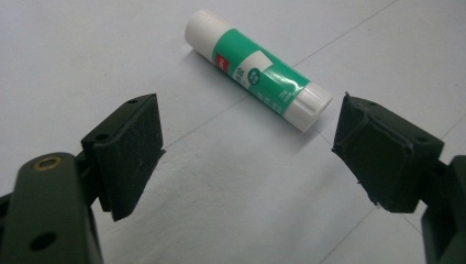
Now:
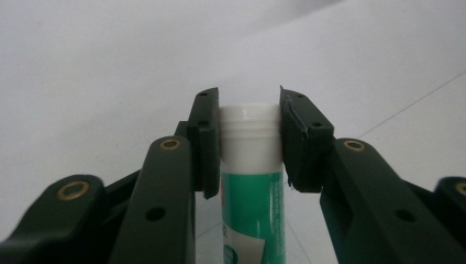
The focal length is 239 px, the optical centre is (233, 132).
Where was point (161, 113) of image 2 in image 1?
[157, 38]
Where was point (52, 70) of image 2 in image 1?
[64, 22]
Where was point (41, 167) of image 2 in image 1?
[59, 88]
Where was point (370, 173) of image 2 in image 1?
on the gripper
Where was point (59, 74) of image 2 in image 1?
[70, 23]
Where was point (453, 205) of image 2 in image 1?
on the gripper
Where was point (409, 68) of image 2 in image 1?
out of view
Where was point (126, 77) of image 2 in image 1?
[125, 18]
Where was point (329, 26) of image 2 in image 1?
out of view
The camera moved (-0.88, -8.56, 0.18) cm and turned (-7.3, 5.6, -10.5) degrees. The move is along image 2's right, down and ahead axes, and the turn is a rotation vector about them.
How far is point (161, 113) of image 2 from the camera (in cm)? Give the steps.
Match in image 1: (157, 38)
Lens distortion: small
With the camera's turn undone = (157, 38) rotated by (7.3, -5.6, 10.5) degrees = (148, -19)
Parallax in y = -19 - 113 = -132 px
Pixels from centre = -19 - 132 = -151 px
Depth = (focal length * move down - pixels from centre * move ahead) / parallax = (239 * (-8.56) - (-151) * 0.18) / (-132) = (-2045.84 - (-27.18)) / (-132) = -2018.66 / (-132) = 15.3 cm
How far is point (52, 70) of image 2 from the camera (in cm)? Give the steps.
Match in image 1: (64, 22)
Lens distortion: small
With the camera's turn undone = (64, 22) rotated by (7.3, -5.6, 10.5) degrees = (40, -66)
Parallax in y = -66 - 70 = -136 px
Pixels from centre = -66 - 132 = -198 px
Depth = (focal length * move down - pixels from centre * move ahead) / parallax = (239 * (-8.56) - (-198) * 0.18) / (-136) = (-2045.84 - (-35.64)) / (-136) = -2010.2 / (-136) = 14.8 cm
